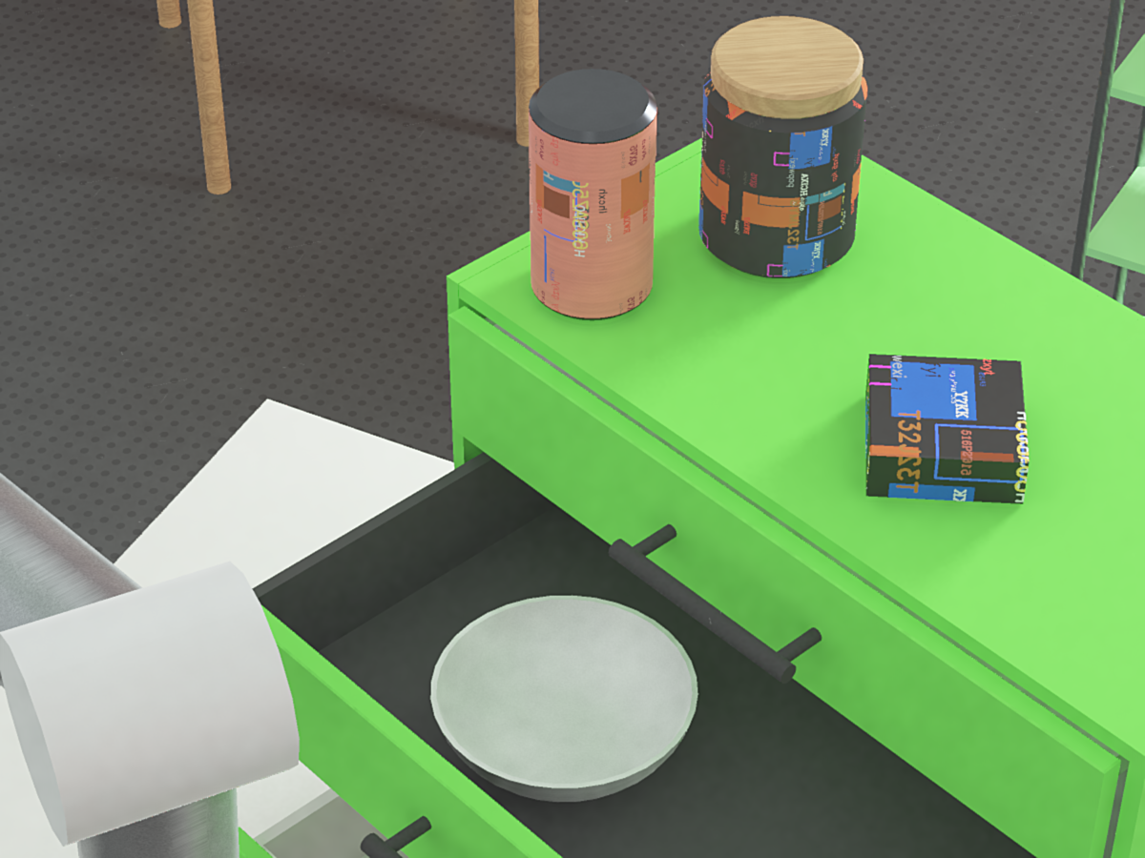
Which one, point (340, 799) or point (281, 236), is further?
point (281, 236)

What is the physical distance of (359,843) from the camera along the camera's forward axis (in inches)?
65.79

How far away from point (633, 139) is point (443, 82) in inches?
81.69

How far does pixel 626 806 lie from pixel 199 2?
1.825 metres

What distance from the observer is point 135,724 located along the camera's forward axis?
1.115 meters

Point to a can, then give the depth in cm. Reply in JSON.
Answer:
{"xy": [592, 193], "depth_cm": 141.2}

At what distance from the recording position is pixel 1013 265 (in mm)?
1509

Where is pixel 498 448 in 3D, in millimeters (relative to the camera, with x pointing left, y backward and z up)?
(41, -1519, -11)

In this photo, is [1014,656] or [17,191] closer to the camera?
[1014,656]

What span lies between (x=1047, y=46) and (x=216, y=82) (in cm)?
107.6

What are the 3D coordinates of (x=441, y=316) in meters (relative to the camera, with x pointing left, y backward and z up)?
(0.147, -3.084, 0.126)

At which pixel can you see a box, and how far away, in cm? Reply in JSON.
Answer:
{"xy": [946, 429], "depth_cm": 135.9}

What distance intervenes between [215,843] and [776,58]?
1.704 feet

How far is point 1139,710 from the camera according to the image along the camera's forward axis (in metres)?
1.253

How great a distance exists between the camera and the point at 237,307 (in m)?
3.097

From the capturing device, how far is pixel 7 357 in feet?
9.941

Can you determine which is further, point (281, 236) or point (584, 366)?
point (281, 236)

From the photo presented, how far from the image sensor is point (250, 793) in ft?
5.697

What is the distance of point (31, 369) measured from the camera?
301.4 cm
